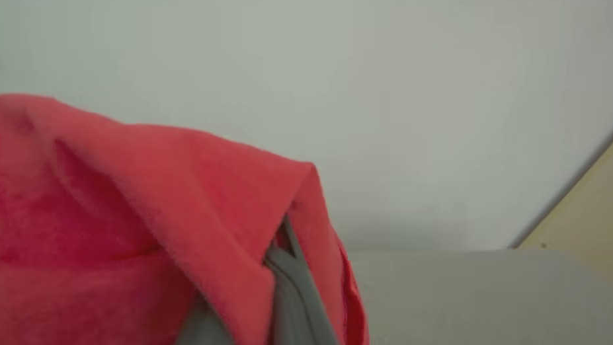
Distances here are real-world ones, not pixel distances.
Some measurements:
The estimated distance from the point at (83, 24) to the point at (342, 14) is thirty-one centimetres.
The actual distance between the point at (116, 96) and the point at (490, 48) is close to fifty-five centimetres.
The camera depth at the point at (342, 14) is forty-three centimetres.
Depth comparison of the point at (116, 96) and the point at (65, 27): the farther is the point at (116, 96).
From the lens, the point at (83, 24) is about thirty-three centimetres away.
